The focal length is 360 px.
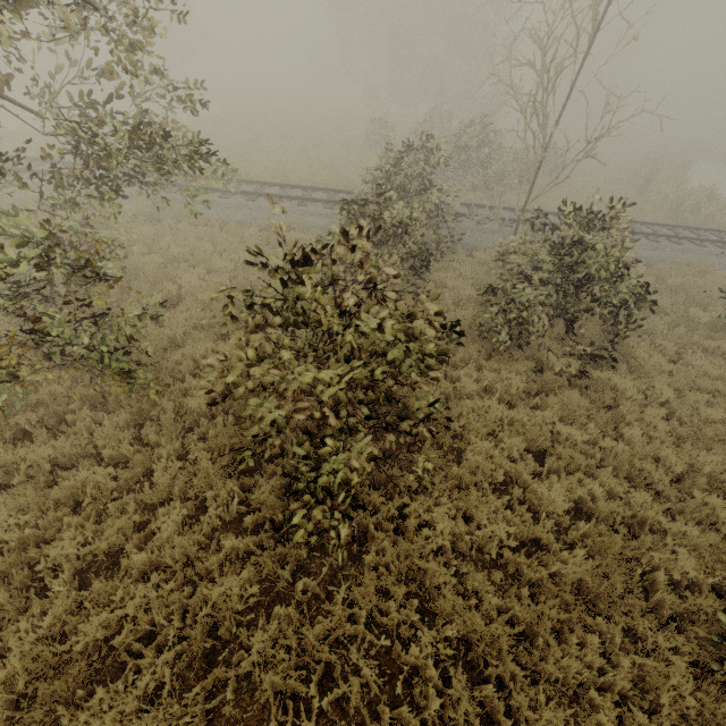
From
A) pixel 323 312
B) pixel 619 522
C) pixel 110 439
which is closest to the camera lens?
pixel 323 312

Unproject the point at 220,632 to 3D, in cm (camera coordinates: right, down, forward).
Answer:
(-159, 301, 405)

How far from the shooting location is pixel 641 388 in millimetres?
8109

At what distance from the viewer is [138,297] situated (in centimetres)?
890

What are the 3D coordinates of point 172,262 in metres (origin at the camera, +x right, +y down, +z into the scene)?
(-5.62, -2.97, 10.73)

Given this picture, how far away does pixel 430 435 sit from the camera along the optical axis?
5.61 metres

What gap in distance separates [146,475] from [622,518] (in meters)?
7.69

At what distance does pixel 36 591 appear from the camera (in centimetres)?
443

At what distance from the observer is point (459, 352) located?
328 inches

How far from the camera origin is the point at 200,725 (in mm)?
3621

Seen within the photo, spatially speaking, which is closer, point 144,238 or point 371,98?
point 144,238

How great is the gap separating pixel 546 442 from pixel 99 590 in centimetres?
690

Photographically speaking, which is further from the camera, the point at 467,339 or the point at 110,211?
the point at 467,339

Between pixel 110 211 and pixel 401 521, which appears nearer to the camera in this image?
pixel 401 521

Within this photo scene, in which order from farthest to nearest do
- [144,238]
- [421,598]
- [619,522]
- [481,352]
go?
1. [144,238]
2. [481,352]
3. [619,522]
4. [421,598]

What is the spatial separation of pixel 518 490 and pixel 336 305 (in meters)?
4.43

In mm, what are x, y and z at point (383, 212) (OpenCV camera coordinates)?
(479, -3429, 8281)

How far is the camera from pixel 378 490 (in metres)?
5.91

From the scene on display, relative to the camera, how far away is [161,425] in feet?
21.2

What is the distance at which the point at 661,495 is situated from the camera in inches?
249

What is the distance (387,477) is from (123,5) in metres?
6.93
